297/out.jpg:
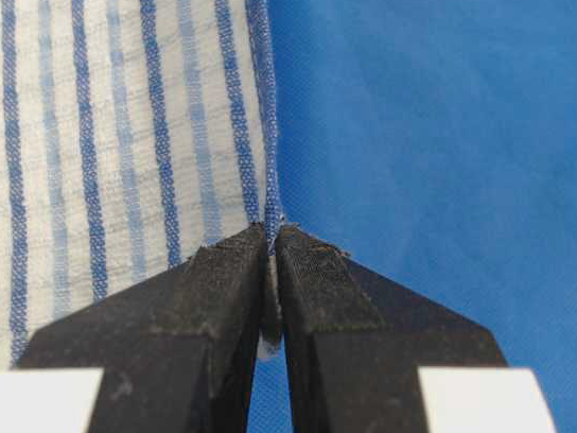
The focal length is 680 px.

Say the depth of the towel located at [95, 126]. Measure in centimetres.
21.5

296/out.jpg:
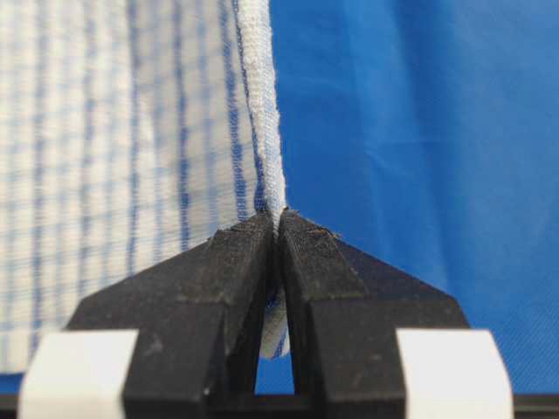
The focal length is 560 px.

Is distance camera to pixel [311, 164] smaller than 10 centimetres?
Nope

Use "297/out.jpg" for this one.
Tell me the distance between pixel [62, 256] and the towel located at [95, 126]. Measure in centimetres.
4.3

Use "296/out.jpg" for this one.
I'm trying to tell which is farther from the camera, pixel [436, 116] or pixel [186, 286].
pixel [436, 116]

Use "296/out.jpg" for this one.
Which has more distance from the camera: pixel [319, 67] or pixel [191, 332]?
pixel [319, 67]

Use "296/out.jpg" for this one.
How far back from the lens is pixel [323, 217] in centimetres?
23.1

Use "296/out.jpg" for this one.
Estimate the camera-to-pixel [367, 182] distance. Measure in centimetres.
23.3

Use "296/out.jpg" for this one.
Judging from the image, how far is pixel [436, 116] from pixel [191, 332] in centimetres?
19.0

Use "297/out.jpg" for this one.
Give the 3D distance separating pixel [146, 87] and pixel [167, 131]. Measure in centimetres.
1.7

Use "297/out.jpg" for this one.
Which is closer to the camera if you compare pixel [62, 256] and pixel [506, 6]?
pixel [62, 256]

